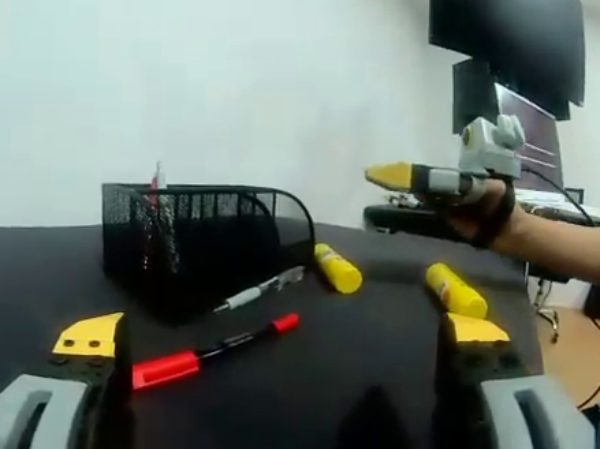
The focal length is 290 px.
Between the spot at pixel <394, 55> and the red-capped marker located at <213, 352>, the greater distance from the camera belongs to the spot at pixel <394, 55>.
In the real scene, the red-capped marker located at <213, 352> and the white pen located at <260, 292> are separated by eleven centimetres, point to point.
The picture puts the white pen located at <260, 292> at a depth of twenty-eight centimetres.
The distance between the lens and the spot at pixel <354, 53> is one hundred thirteen centimetres.
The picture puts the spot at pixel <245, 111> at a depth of seventy-five centimetres.
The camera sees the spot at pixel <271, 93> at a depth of eighty-one centimetres.
